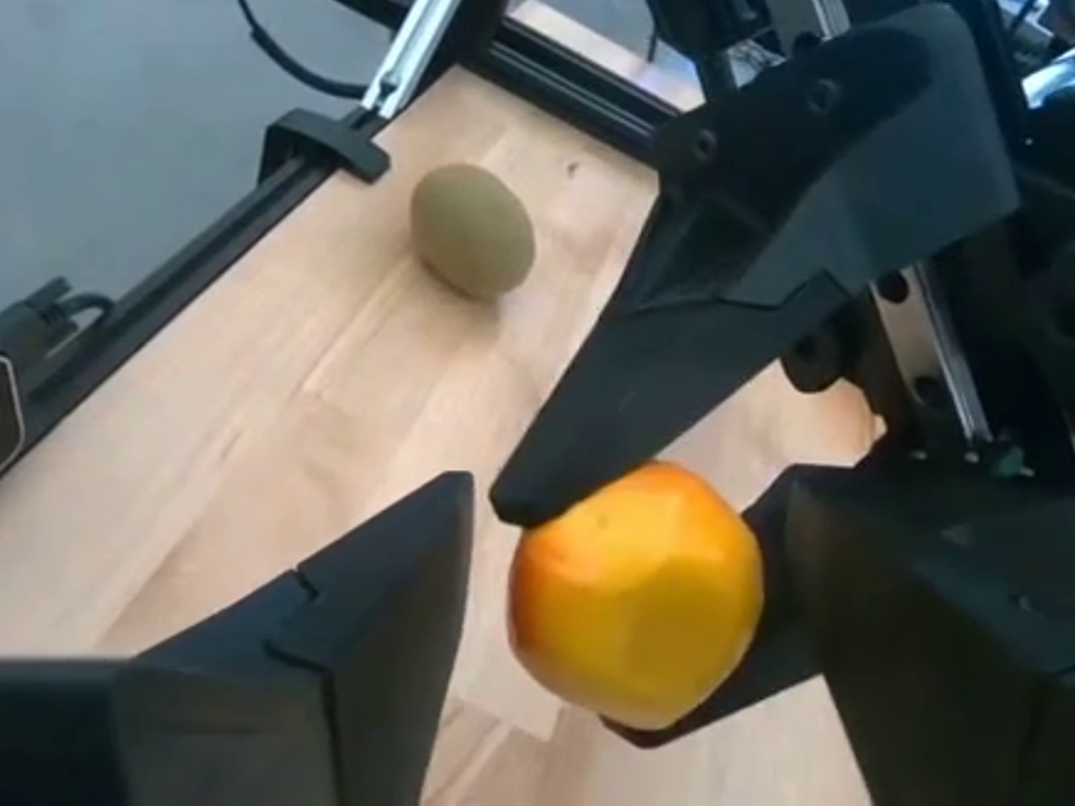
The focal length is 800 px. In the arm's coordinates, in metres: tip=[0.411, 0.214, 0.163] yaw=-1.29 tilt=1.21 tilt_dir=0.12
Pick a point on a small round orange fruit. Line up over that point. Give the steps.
Small round orange fruit: at (634, 590)
Spot straight below the gripper: (650, 503)
Error right in the picture ≈ -0.009 m
Error up in the picture ≈ -0.021 m
Picture right, in the arm's axes = (cos(yaw), sin(yaw)) = (cos(-1.29), sin(-1.29)) = (0.277, -0.961)
Picture up, in the arm's axes = (-sin(yaw), cos(yaw)) = (0.961, 0.277)
Move = error right × picture right + error up × picture up = -0.009 × (0.277, -0.961) + (-0.021) × (0.961, 0.277) = (-0.023, 0.003) m
Target = tip + move = (0.411, 0.214) + (-0.023, 0.003) = (0.388, 0.217) m
Length of the move = √((-0.023)² + 0.003²) = 0.023 m
Lined up before the move (within 0.02 m)? 0.023 ≥ 0.02, so no
